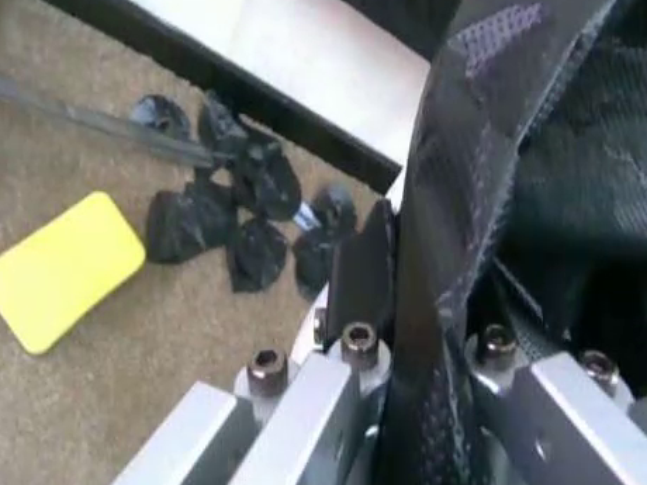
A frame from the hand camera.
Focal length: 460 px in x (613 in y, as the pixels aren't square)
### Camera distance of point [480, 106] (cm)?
8.9

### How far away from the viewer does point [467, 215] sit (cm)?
8.5

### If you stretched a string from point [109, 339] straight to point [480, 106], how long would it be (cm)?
43.0

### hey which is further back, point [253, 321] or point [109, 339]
point [253, 321]

